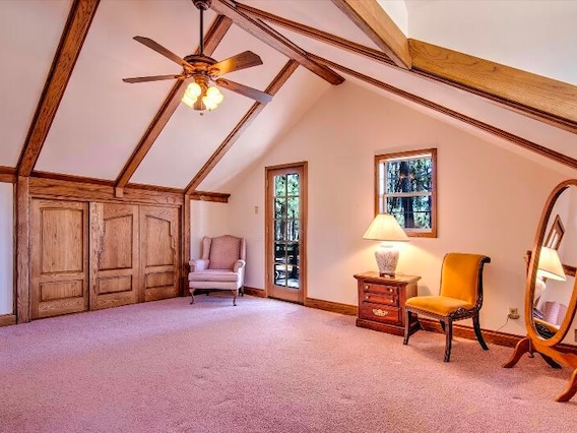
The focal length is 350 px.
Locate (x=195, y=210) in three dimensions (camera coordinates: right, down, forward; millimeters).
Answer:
(-1638, -98, 6188)

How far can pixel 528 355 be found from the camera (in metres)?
3.20

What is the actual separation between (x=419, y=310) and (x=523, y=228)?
4.41 feet

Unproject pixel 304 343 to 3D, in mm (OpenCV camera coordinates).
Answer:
(163, 1297, 3571)

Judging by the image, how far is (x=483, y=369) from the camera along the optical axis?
2890mm

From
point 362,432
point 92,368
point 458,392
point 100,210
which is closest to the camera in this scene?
point 362,432

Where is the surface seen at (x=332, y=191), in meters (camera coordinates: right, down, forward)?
(0.63, -0.36, 4.97)

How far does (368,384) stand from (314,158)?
3.36m

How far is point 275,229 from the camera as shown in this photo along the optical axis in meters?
5.79

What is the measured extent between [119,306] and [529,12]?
5.55 meters

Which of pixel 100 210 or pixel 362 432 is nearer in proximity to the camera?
pixel 362 432

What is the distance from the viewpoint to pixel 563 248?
2.77m

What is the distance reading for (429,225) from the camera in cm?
414

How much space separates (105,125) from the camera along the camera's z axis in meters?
4.16

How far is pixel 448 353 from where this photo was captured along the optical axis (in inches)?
121

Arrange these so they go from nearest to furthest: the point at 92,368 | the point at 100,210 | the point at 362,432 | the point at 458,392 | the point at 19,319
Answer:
the point at 362,432
the point at 458,392
the point at 92,368
the point at 19,319
the point at 100,210

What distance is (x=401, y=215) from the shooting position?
4.40 meters

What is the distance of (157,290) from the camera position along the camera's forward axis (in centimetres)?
567

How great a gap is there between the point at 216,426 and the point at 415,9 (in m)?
2.65

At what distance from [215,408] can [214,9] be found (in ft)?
10.7

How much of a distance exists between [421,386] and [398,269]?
1864 mm

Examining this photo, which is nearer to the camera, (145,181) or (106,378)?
(106,378)

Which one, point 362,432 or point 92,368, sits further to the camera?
point 92,368
